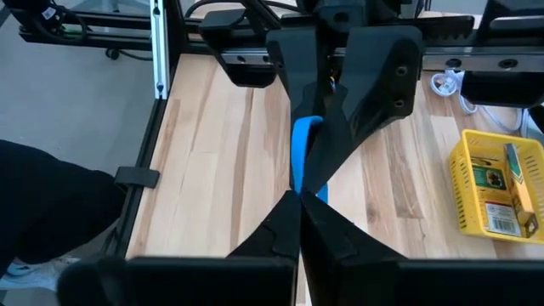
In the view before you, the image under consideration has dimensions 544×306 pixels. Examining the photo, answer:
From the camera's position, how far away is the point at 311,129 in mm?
126

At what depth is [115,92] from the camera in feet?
4.918

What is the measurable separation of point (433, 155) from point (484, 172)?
0.235 ft

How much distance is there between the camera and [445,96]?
49.9 centimetres

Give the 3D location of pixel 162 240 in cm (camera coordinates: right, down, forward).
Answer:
(-14.5, 11.5, 36.2)

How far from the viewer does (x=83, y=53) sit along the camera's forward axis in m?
1.639

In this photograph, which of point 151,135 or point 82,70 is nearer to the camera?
point 151,135

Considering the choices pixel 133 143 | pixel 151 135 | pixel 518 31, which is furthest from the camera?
pixel 133 143

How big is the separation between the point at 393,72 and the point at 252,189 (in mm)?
300

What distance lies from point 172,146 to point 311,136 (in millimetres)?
344

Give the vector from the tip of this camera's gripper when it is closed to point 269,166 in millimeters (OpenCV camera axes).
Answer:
(-16, 0, 310)

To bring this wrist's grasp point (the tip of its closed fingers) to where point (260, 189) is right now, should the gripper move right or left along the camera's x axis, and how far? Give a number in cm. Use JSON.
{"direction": "left", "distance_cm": 2.8}

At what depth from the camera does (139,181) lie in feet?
1.274

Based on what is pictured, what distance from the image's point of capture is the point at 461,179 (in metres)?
0.390

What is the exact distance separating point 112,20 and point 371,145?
532mm

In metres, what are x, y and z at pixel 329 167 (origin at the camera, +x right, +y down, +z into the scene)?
(0.026, 0.006, 0.126)

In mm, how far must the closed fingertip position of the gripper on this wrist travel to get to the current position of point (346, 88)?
56

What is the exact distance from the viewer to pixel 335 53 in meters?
0.151

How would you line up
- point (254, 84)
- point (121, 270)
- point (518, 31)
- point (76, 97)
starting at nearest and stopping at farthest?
1. point (121, 270)
2. point (518, 31)
3. point (254, 84)
4. point (76, 97)

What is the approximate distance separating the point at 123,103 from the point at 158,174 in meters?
1.274

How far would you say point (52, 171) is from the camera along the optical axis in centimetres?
71.5

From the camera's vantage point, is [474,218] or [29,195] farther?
[29,195]

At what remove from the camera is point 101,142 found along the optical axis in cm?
134.6

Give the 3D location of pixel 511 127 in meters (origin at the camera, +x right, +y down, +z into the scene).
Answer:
(0.411, -0.045, 0.470)

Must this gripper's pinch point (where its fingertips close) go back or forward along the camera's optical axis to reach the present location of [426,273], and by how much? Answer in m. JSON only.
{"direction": "back", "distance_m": 0.075}

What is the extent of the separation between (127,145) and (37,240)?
28.74 inches

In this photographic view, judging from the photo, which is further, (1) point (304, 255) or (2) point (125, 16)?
(2) point (125, 16)
